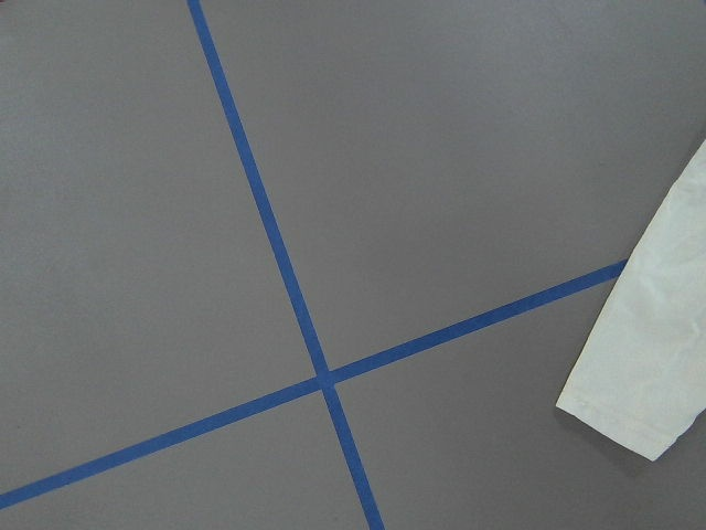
### How far off is the point at <109, 136> from whoever took this picture? A rough figure will do.
41 cm

### From the point at <109, 136>, how far is the point at <72, 328>? A rough figure will do.
16 cm

### How far back from the lens is the point at <278, 257>? A rough figure will do.
39 cm

### How far is the point at <320, 63> from me, looking through this camera? A rough figure will do.
42 cm

### Checking: how far is the point at <267, 78> from my camera right now? A rough figure will do.
42 cm

### How far away from the viewer does the point at <72, 328> sit? A rough figure will do.
39 cm

### How far off is the point at <556, 243> from whoever took this picture? A rough figure will do.
39 cm

### What is the distance between the camera and the point at <419, 27>? A rough figure will do.
42 cm

